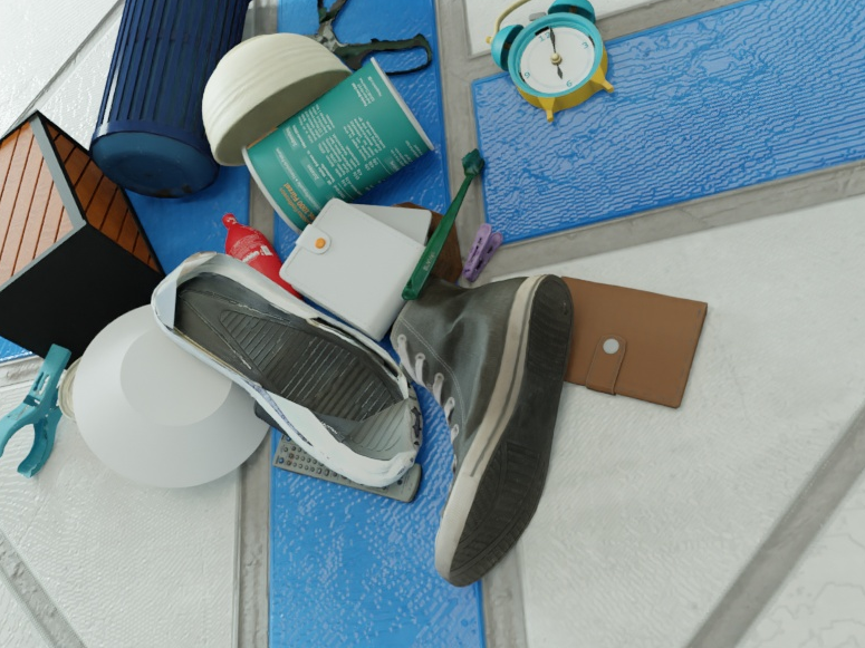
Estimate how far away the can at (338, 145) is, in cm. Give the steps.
Opposite edges: (264, 195), (403, 100)
Real size across the view: about 15.4 cm
Apparent size = sqrt((403 - 264)^2 + (195 - 100)^2) = 168 px
Focal length: about 1020 px
Distance from the camera = focal length * real size / apparent size = 1020 * 15.4 / 168 = 93.5 cm
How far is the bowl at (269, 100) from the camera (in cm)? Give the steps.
Opposite edges: (211, 153), (332, 52)
Real size across the view: about 14.8 cm
Apparent size = sqrt((332 - 211)^2 + (153 - 52)^2) = 158 px
Distance from the camera = focal length * real size / apparent size = 1020 * 14.8 / 158 = 95.5 cm
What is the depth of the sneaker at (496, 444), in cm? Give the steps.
Opposite edges: (456, 284), (468, 586)
Real size across the view: about 22.8 cm
Apparent size = sqrt((468 - 456)^2 + (586 - 284)^2) = 302 px
Distance from the camera = focal length * real size / apparent size = 1020 * 22.8 / 302 = 77.0 cm
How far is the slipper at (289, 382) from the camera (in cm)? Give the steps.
Opposite edges: (181, 262), (415, 461)
Real size across the view: about 25.6 cm
Apparent size = sqrt((415 - 181)^2 + (461 - 262)^2) = 307 px
Distance from the camera = focal length * real size / apparent size = 1020 * 25.6 / 307 = 85.1 cm
